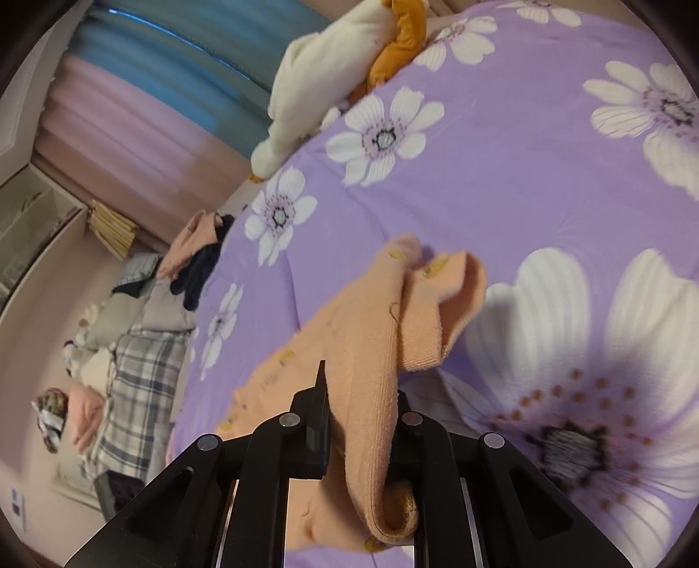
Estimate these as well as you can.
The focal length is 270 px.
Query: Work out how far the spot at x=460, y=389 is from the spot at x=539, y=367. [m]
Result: Measured point to point, the spot at x=460, y=389 and the spot at x=539, y=367 are 0.051 metres apart.
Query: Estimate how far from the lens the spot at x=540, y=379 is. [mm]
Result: The distance between the lens and the spot at x=540, y=379 is 117 millimetres.
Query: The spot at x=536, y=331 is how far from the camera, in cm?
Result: The spot at x=536, y=331 has a depth from the camera of 13.1 centimetres.
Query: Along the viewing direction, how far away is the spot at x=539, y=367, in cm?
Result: In this image, the depth of the spot at x=539, y=367 is roughly 12.0 centimetres.
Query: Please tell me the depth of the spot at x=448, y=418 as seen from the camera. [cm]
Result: Seen from the camera, the spot at x=448, y=418 lies at a depth of 14.7 centimetres.
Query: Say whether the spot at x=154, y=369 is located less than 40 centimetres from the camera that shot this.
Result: No
